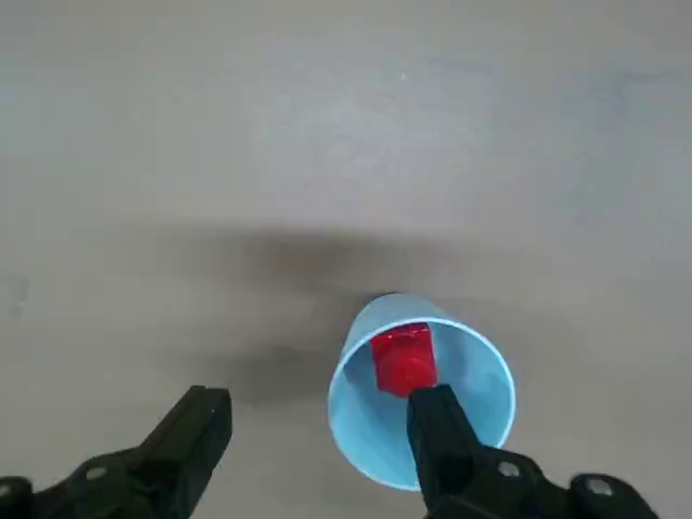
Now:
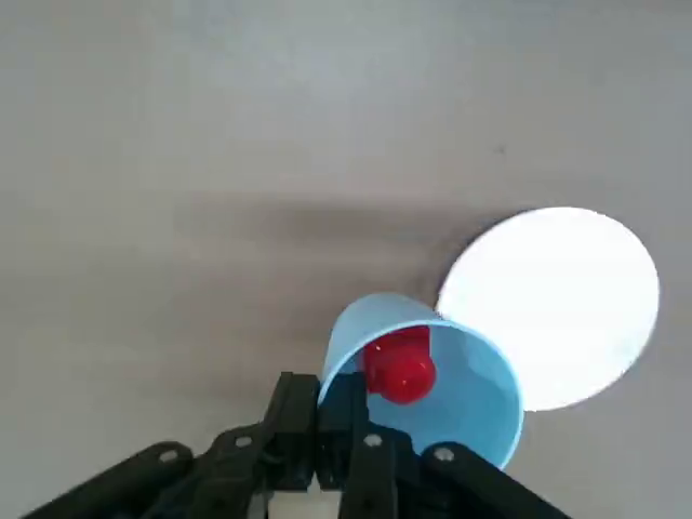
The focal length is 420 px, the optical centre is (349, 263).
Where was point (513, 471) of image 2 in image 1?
out of view
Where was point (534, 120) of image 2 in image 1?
out of view
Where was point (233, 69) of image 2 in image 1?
[603, 267]
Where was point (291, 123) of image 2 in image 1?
[660, 330]
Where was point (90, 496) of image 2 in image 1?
on the gripper
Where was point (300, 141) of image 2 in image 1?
[666, 350]
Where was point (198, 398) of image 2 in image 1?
out of view
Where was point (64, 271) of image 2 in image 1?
[331, 496]
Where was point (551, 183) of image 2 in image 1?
out of view
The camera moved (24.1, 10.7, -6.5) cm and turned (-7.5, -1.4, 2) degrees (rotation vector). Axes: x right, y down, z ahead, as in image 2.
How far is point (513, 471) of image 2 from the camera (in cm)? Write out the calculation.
Same point in image 1: out of view, so can't triangulate
Estimated depth ~ 41.5 cm
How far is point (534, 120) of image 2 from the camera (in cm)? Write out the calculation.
Same point in image 1: out of view, so can't triangulate
Estimated depth ~ 31.7 cm
